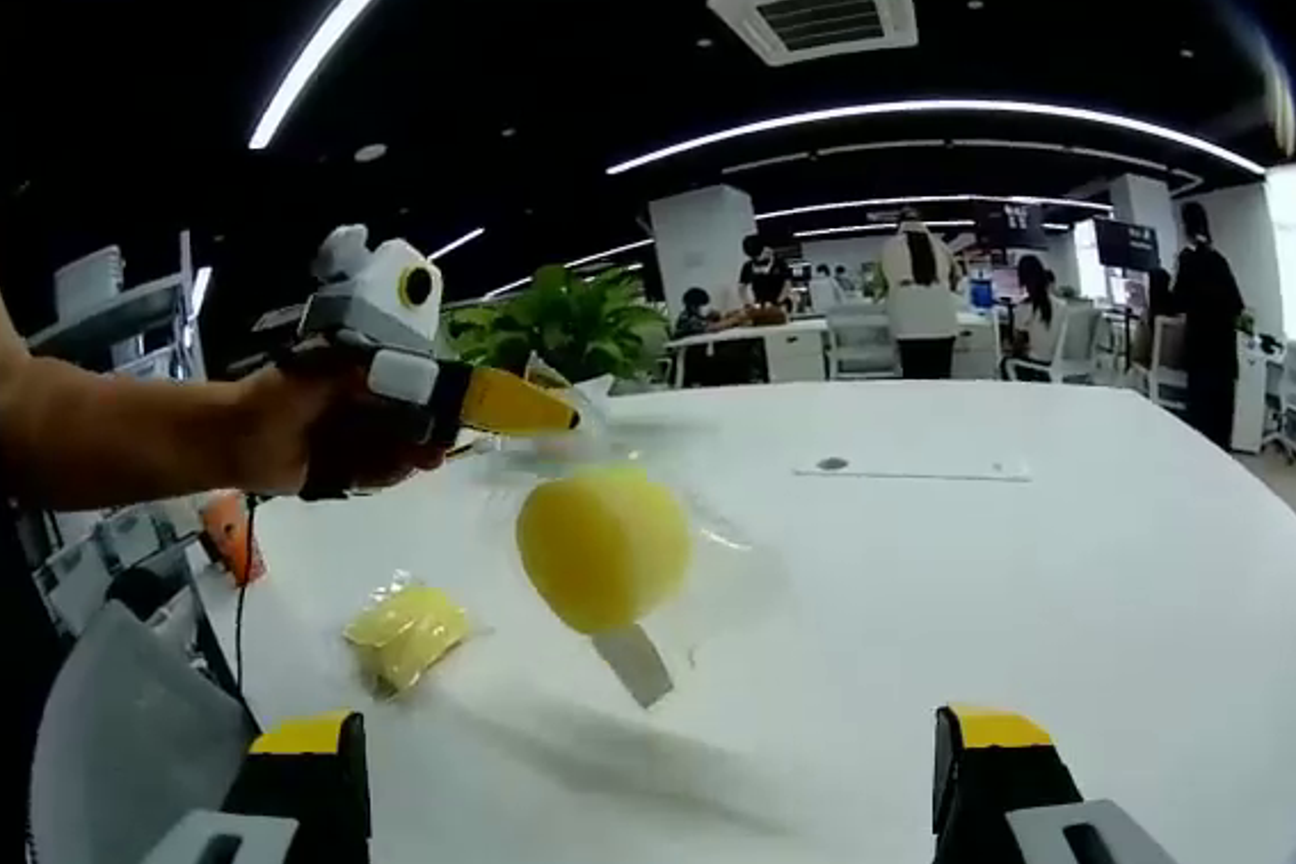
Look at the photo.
Any idea how wide the yellow ball is? A rough figure will do. Answer: 7 cm
From the camera, how far is the white worktop? A rough figure will do. Answer: 24 cm
Please tell me the depth of the pale yellow bagged block as seen from the camera. A rough figure will do. Answer: 33 cm
Along the viewing direction, how far away is the yellow ball? A rough figure will do. Answer: 19 cm
